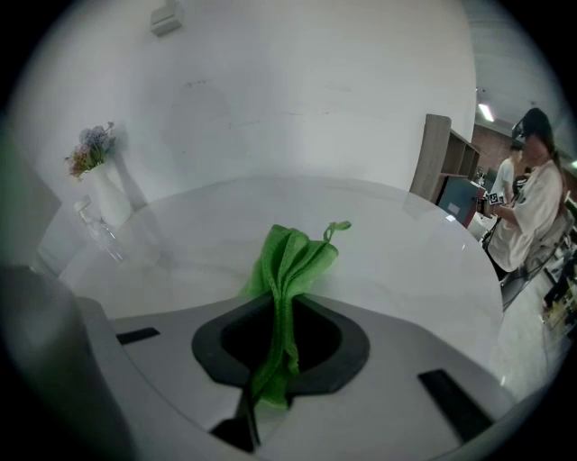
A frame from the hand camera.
Depth check: which is nearer the camera, the spot at pixel column 237, row 323 or the spot at pixel column 210, row 152? Reply in plain English. -> Looking at the spot at pixel column 237, row 323 and the spot at pixel column 210, row 152, the camera sits closer to the spot at pixel column 237, row 323.
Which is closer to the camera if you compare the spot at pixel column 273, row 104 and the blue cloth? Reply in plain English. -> I don't see any blue cloth in this image.
Does the spot at pixel column 281, row 157 lie farther from the camera than the spot at pixel column 396, row 177? -> No.
